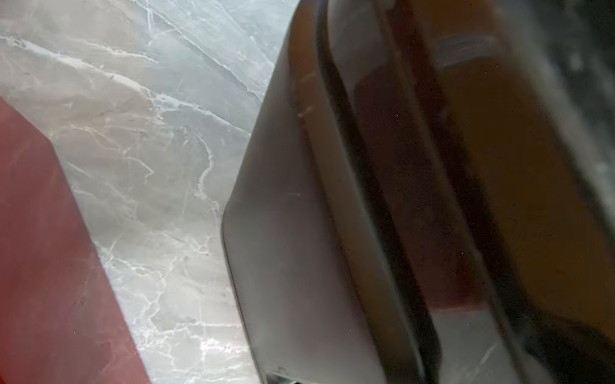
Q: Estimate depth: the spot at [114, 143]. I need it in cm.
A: 26.6 centimetres
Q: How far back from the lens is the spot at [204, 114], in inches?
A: 11.3 inches
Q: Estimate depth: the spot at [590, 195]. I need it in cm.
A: 4.6 centimetres
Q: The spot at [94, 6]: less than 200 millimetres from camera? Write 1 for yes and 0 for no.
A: 0
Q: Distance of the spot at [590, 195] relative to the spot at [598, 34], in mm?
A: 20 millimetres
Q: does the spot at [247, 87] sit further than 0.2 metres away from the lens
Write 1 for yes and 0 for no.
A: 1
